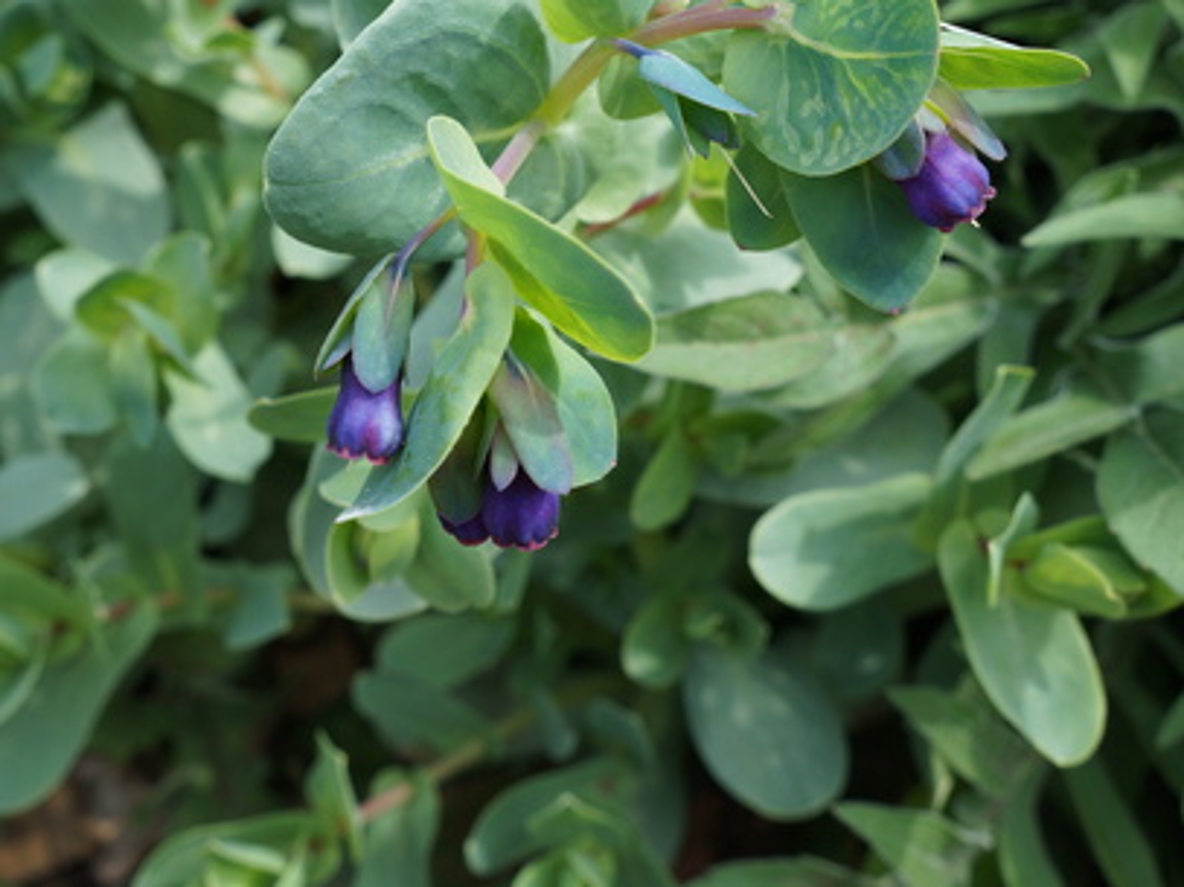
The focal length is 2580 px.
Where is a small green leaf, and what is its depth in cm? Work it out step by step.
Position in the image: (394, 106)
Endpoints: (283, 228), (536, 10)
Size in pixels = sqrt((536 - 283)^2 + (228 - 10)^2) = 334 px
True size ≈ 4.8 cm
Distance = focal length * true size / size in pixels = 2580 * 4.8 / 334 = 37.1 cm
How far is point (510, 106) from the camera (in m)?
0.391
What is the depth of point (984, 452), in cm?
47.3
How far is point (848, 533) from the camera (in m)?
0.482
